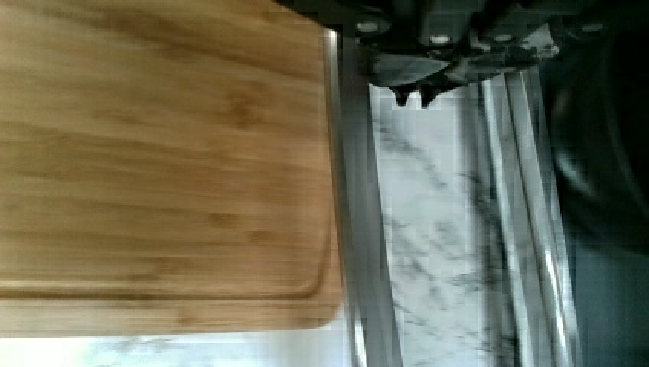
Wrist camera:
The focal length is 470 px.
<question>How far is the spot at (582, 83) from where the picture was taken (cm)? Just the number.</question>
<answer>29.1</answer>
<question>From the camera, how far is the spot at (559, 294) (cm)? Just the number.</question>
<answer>28.6</answer>
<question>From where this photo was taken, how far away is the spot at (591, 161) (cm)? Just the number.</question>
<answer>28.3</answer>
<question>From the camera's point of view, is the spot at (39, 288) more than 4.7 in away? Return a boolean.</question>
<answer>true</answer>
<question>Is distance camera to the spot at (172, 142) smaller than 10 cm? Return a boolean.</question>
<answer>false</answer>
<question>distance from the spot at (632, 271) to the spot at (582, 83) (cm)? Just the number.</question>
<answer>13.9</answer>
